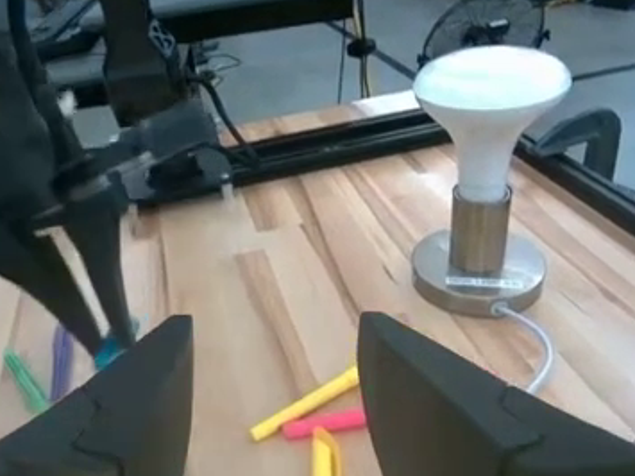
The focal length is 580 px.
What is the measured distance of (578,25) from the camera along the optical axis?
3.870 metres

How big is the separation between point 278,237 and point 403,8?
14.770 feet

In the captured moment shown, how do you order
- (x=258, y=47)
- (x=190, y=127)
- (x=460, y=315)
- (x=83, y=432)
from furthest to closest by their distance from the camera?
1. (x=258, y=47)
2. (x=460, y=315)
3. (x=190, y=127)
4. (x=83, y=432)

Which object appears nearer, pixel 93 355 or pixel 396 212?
pixel 93 355

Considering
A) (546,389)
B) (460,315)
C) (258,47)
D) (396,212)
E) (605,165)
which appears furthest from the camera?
(258,47)

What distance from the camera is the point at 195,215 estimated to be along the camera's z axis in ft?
1.974

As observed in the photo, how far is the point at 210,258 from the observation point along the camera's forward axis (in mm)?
533

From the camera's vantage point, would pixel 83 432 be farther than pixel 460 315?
No

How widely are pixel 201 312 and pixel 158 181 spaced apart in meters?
0.216

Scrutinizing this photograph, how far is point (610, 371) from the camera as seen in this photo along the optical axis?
1.313 ft

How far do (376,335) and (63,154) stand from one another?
20.0 centimetres

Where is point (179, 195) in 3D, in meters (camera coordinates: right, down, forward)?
(-0.152, -0.046, 0.618)

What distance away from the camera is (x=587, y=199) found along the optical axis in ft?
1.868

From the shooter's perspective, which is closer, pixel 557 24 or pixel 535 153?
pixel 535 153

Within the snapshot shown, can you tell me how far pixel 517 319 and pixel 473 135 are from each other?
141 millimetres

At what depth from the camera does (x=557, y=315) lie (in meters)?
0.446

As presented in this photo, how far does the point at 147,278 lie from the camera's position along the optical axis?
51.1 cm

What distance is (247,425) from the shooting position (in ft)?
1.218

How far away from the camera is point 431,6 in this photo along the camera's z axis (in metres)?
4.592

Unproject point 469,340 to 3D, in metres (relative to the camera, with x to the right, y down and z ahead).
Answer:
(0.104, 0.072, 0.428)

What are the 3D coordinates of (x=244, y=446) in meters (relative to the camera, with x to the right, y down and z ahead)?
(-0.047, 0.130, 0.358)
